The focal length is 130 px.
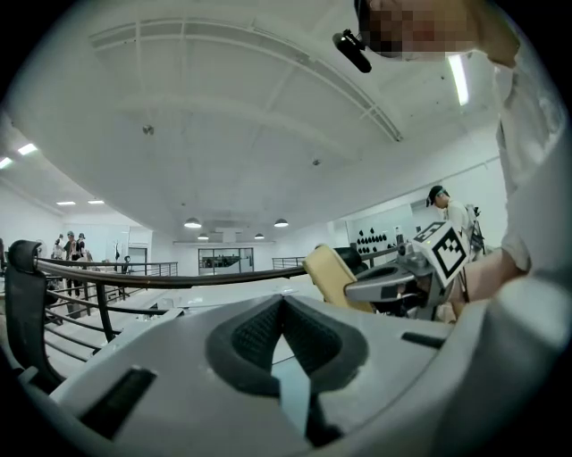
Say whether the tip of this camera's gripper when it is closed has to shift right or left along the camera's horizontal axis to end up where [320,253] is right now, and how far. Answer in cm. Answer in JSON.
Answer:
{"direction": "right", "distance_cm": 5.4}

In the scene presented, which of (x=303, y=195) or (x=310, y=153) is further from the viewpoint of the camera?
(x=303, y=195)

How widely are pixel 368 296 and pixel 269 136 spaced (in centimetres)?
309.5

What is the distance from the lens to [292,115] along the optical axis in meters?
2.052

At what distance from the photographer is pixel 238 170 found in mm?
3364

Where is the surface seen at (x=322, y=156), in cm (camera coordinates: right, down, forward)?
(94.3, -186.8, 319.2)

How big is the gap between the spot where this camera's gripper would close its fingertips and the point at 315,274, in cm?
11.9

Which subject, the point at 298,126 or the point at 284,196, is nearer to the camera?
the point at 298,126

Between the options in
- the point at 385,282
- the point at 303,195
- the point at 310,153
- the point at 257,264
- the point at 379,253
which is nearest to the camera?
the point at 385,282

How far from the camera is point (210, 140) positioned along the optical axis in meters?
2.281

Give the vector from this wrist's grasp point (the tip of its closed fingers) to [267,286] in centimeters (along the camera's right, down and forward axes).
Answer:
(-7.7, 16.8, 37.8)

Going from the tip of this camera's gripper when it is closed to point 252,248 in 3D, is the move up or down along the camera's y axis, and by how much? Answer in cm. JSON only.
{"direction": "down", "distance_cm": 92.3}

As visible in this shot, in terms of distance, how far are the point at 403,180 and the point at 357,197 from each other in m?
1.290

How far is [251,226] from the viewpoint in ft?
21.005

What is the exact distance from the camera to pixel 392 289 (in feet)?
0.468

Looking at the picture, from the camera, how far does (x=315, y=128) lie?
2.376 m

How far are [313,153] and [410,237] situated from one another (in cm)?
401.6

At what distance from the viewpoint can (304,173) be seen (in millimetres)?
3835

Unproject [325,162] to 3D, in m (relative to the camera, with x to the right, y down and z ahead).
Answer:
(1.107, -1.821, 3.438)

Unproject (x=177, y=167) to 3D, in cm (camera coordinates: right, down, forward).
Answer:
(-269.3, -152.1, 264.4)

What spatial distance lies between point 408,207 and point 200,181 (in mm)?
6523

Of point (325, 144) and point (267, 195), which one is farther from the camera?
point (267, 195)

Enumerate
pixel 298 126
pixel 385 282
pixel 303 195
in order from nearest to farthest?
pixel 385 282
pixel 298 126
pixel 303 195

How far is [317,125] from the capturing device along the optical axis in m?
2.290

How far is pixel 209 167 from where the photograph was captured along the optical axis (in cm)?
299.1

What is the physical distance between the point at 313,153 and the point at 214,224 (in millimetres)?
4983

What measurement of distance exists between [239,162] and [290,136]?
4.522 feet
